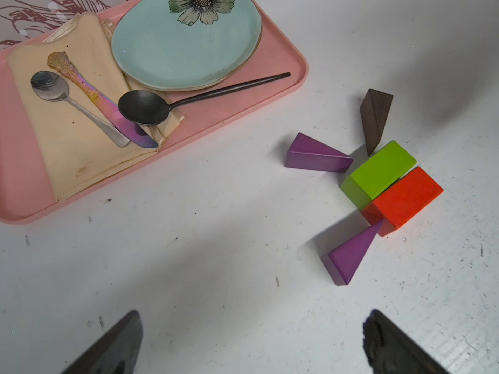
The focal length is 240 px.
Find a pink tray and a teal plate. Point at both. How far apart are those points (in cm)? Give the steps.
Pink tray: pixel (20, 189), depth ≈ 25.8 cm
Teal plate: pixel (186, 37), depth ≈ 32.9 cm
Difference in the image plane ≈ 25.5 cm
Depth difference = 32.9 − 25.8 = 7.1 cm
Straight-line distance = √(difference in the image plane² + depth difference²) = √(25.5² + 7.1²) = 26.5 cm
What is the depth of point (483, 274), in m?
0.208
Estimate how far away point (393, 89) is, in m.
0.293
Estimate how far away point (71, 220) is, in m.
0.245
